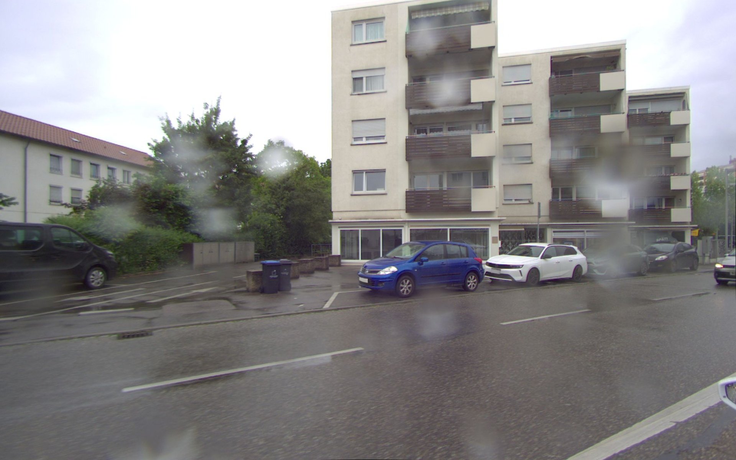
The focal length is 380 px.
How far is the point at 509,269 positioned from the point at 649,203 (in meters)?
36.1

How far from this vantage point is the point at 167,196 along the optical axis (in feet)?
60.9

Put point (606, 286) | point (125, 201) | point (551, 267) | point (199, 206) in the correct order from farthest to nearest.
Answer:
point (199, 206)
point (125, 201)
point (551, 267)
point (606, 286)

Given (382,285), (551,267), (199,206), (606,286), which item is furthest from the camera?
(199,206)

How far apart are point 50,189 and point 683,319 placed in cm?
4187

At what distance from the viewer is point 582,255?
1508 cm

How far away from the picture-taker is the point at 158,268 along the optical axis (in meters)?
17.2

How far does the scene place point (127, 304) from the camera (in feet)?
51.2

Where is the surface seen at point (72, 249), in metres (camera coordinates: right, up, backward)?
(-8.81, -0.47, -11.15)

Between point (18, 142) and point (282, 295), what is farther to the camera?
point (18, 142)

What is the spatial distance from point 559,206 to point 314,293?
21795mm

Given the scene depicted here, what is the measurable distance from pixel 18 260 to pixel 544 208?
2742 cm

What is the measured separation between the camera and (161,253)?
1740 centimetres

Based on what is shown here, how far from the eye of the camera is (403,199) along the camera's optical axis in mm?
20583

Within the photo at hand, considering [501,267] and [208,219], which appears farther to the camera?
[208,219]

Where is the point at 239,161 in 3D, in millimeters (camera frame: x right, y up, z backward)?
(-7931, 4134, -22818)

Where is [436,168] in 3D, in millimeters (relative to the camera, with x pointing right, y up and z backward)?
(3839, 3579, -22027)

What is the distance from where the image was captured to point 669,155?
34.8 m

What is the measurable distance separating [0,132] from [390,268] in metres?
34.5

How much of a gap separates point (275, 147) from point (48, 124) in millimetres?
20755

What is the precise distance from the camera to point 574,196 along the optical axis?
2677 centimetres

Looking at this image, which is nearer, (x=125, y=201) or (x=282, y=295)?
(x=282, y=295)

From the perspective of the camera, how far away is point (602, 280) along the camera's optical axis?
46.6ft
